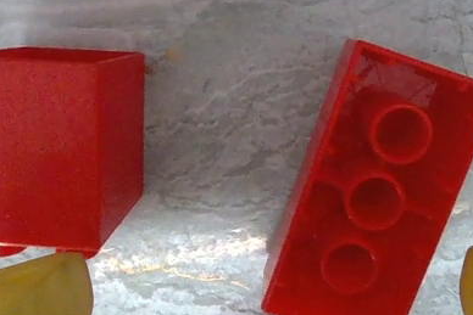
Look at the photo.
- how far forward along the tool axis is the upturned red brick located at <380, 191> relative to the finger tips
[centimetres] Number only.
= 1.7
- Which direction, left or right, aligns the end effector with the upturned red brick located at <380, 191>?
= right
